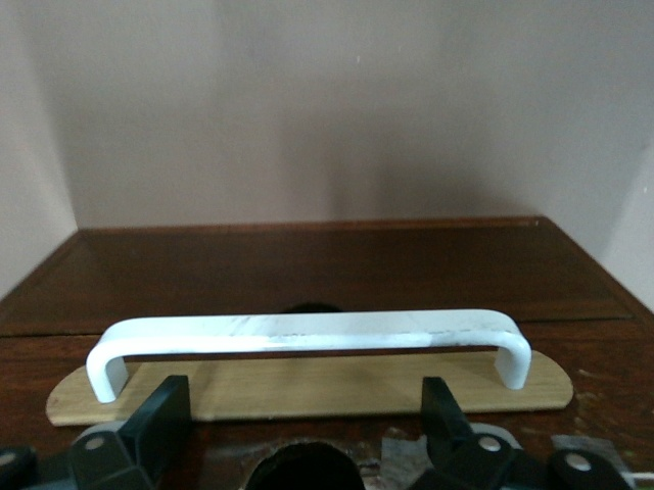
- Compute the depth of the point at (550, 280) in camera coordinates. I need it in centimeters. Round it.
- 22 cm
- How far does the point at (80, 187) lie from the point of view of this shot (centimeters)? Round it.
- 27 cm
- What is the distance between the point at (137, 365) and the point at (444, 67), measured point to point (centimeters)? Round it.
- 23 cm
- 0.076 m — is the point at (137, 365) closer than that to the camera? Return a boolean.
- False
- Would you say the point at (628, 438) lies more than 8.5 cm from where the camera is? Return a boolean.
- True
